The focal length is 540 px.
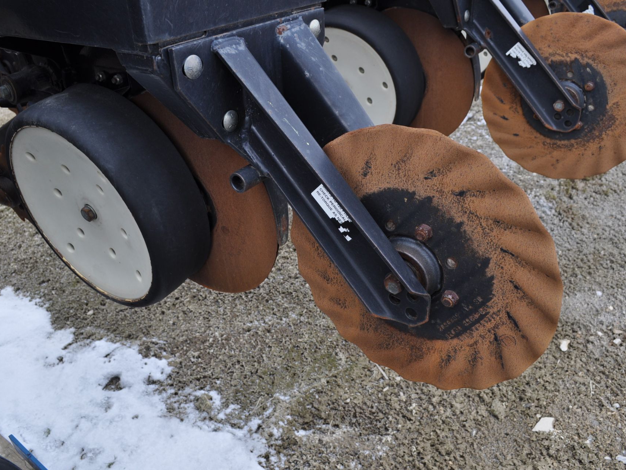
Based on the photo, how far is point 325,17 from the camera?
172 cm

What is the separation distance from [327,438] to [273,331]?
388 millimetres

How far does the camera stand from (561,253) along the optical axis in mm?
1791

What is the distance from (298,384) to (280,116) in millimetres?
782

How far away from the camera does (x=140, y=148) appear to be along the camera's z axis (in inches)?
39.6

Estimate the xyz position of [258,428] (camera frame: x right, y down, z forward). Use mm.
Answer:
(-129, 459, 1271)

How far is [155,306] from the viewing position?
165 cm

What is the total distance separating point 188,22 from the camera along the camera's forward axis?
0.81 meters

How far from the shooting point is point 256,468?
1.18 metres

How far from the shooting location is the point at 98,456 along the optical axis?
1228mm

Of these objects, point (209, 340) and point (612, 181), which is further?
point (612, 181)

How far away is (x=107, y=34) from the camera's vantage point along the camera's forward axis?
83 centimetres

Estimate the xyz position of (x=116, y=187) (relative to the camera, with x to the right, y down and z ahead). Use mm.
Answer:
(-352, -86, 960)

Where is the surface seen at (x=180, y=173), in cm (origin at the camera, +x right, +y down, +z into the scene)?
(-26, -12, 105)

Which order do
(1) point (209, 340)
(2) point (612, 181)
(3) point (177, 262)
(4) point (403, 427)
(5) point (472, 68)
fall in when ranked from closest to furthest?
(3) point (177, 262), (4) point (403, 427), (1) point (209, 340), (5) point (472, 68), (2) point (612, 181)

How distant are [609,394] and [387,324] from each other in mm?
781

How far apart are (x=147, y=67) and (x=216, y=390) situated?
866 millimetres

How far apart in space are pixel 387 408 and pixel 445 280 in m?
0.61

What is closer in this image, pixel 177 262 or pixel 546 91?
pixel 177 262

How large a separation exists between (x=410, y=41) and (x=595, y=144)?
2.19 ft

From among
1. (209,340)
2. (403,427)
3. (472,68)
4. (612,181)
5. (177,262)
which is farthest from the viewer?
(612,181)

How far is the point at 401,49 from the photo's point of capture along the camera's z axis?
1708mm

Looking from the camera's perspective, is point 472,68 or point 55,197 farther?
point 472,68
